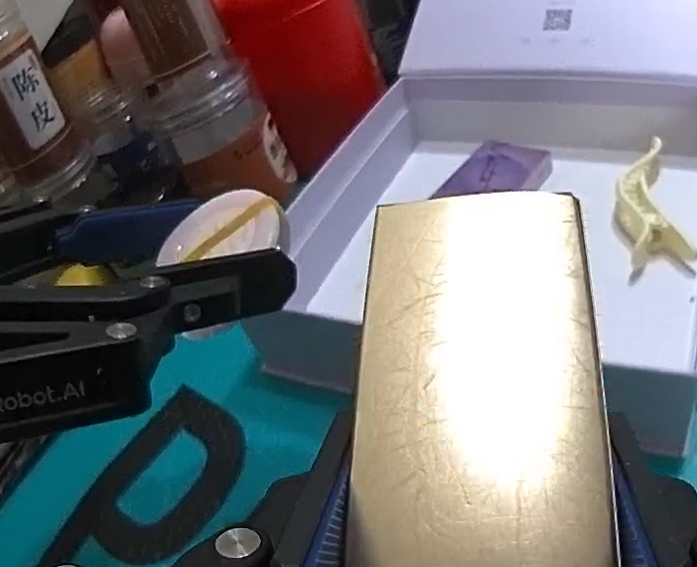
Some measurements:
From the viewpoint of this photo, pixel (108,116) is 0.409 m away.
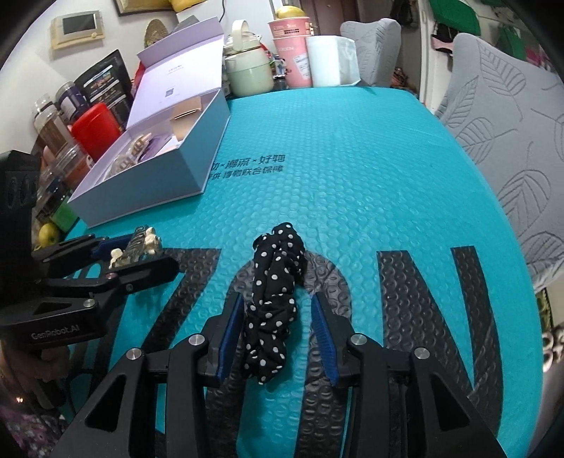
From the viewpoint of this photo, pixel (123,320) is 0.142 m away.
